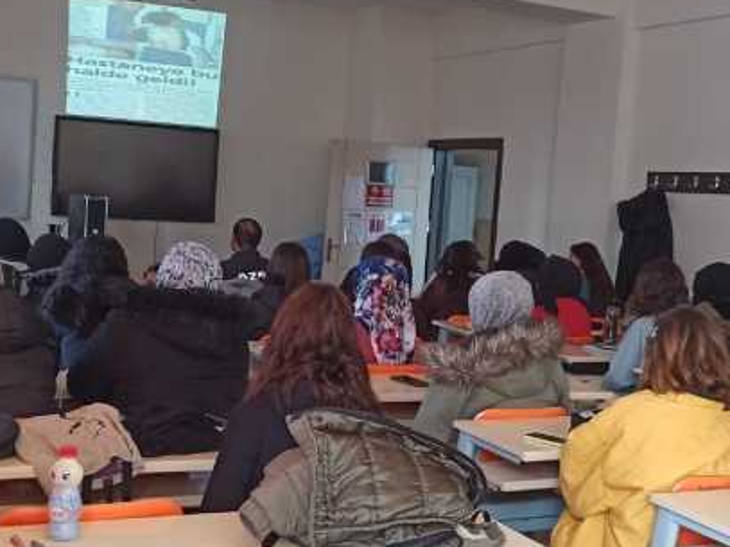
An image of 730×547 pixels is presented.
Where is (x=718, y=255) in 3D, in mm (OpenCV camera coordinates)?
(2336, -119, 7082)

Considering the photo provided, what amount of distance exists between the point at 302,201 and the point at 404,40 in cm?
178

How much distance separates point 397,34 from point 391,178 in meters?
1.36

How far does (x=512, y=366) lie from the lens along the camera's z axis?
145 inches

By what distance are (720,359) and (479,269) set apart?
149 inches

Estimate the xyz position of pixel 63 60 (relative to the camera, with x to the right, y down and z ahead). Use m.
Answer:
(-2.49, -1.77, 9.18)

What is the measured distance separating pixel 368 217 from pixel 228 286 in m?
4.16

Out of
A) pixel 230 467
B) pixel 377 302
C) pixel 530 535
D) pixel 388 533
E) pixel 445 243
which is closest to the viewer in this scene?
pixel 388 533

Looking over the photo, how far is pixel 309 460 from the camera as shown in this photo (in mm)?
2134

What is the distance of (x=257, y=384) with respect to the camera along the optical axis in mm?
2791

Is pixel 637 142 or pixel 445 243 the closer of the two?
pixel 637 142

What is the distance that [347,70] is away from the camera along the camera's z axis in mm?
10419

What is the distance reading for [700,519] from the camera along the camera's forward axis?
2.57m

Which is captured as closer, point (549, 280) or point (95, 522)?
point (95, 522)

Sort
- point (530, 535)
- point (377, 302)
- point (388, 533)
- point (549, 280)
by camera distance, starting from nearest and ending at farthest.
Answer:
point (388, 533) < point (530, 535) < point (377, 302) < point (549, 280)

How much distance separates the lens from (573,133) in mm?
8282

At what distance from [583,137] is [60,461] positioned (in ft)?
21.3

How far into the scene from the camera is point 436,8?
388 inches

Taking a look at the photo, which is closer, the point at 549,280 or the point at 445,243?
the point at 549,280

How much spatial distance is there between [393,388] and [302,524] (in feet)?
6.88

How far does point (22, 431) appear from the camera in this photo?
296cm

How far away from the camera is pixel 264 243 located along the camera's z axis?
10.1 metres

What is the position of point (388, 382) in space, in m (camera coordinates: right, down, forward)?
(0.09, 0.44, 4.38)
